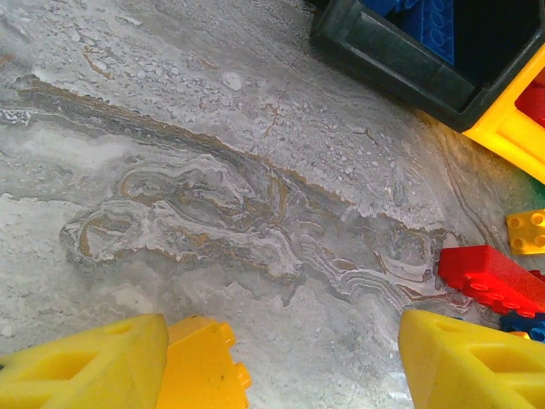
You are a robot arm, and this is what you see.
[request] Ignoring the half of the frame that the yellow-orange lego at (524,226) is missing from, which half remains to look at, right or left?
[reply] right
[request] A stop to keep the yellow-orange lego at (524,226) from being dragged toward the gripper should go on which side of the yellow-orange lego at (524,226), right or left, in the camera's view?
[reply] left
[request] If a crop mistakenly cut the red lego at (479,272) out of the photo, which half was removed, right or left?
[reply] right
